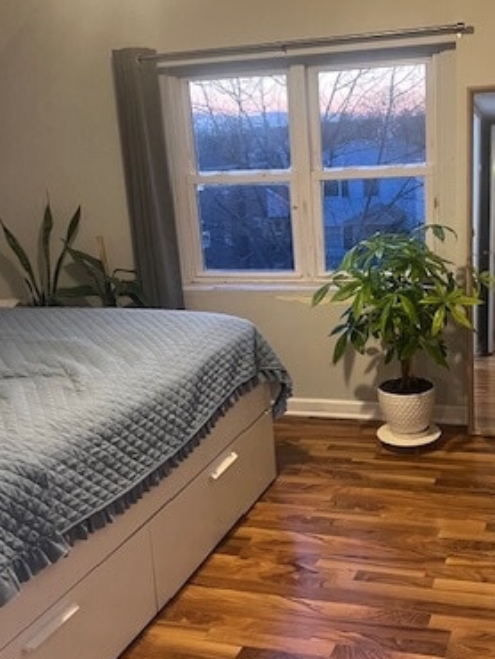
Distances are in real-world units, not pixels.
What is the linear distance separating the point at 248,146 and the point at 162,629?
8.25ft

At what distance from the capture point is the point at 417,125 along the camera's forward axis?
381 centimetres

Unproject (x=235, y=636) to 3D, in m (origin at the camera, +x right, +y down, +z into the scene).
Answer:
(-0.03, 0.92, 2.39)

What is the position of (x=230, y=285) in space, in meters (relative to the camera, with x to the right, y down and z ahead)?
(-0.09, -0.23, 4.30)

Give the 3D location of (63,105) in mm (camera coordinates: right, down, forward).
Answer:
(-952, -1163, 4258)

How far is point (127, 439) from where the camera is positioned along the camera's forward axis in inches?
92.4

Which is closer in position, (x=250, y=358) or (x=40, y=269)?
(x=250, y=358)

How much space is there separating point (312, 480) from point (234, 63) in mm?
2062

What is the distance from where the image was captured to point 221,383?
9.59 feet

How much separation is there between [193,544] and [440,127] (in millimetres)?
2248

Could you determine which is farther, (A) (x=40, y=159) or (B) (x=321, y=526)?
(A) (x=40, y=159)

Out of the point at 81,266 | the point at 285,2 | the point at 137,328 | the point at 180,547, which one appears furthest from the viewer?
the point at 81,266

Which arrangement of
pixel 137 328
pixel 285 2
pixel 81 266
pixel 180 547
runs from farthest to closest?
pixel 81 266
pixel 285 2
pixel 137 328
pixel 180 547

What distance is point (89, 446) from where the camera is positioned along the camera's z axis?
7.23 feet

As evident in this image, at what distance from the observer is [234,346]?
3.08m

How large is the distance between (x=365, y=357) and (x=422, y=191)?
880 mm

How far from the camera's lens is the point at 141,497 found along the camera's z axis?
7.98 feet

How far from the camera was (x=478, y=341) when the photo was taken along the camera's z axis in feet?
12.6

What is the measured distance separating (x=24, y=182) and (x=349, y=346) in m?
1.98

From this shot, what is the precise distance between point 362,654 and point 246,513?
994 millimetres

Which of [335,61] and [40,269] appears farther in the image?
[40,269]

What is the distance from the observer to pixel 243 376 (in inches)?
122

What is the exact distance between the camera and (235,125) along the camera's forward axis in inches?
163
